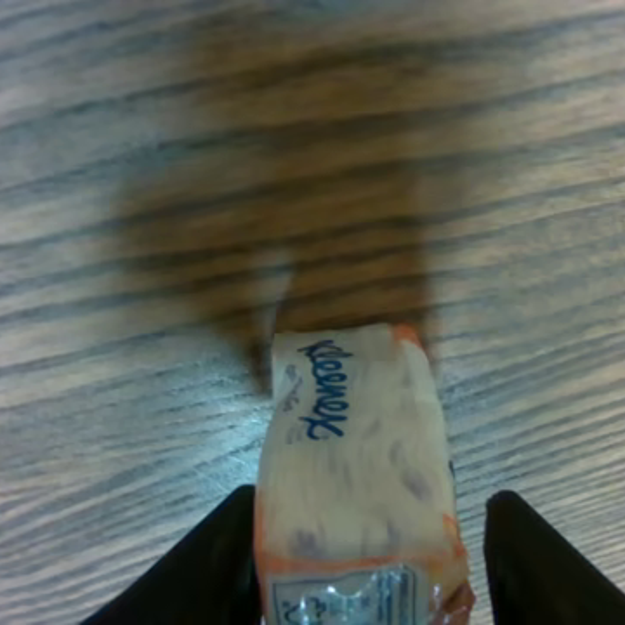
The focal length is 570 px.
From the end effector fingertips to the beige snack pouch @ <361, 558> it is 2.4 cm.
